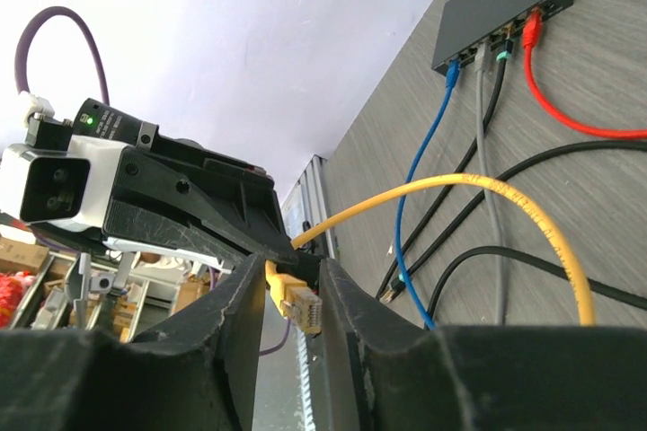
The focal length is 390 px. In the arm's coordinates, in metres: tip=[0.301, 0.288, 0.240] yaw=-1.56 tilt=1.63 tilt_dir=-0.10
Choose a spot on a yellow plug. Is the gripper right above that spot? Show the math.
Yellow plug: at (297, 303)
Spot straight below the gripper: (625, 384)
Gap right in the picture ≈ -0.001 m
Gap up in the picture ≈ -0.016 m, ignoring height (the point only appears above the landing spot because of the viewpoint)
Picture right, in the arm's axes = (cos(yaw), sin(yaw)) = (cos(-1.56), sin(-1.56)) = (0.011, -1.000)
Picture up, in the arm's axes = (-sin(yaw), cos(yaw)) = (1.000, 0.011)
Move = gap right * picture right + gap up * picture up = -0.001 * (0.011, -1.000) + (-0.016) * (1.000, 0.011) = (-0.016, 0.001) m
Target = tip + move = (0.301, 0.288) + (-0.016, 0.001) = (0.285, 0.289) m
Distance to move = sqrt((-0.016)^2 + 0.001^2) = 0.016 m
Lined up (within 0.02 m)? 0.016 < 0.02, so yes
